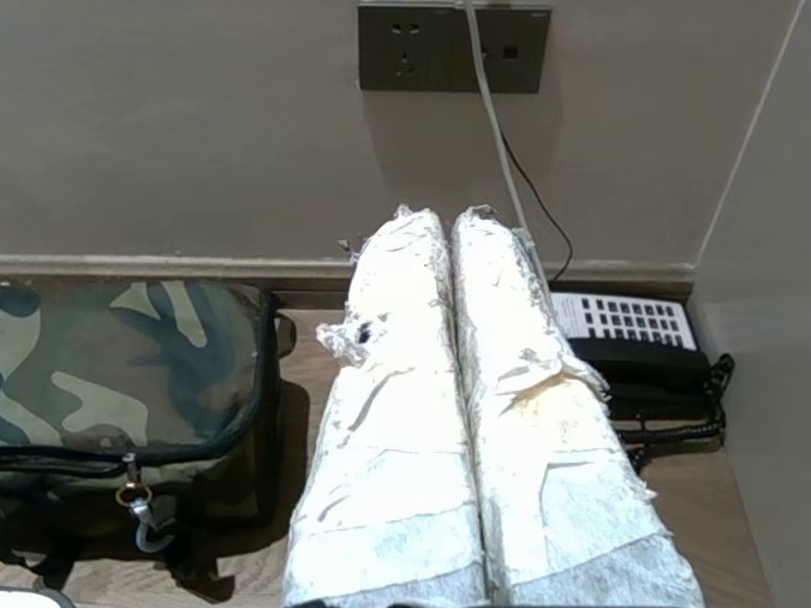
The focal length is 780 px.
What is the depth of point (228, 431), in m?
0.687
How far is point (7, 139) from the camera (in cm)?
84.0
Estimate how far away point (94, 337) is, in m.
0.744
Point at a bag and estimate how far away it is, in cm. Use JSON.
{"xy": [95, 436], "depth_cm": 68.1}
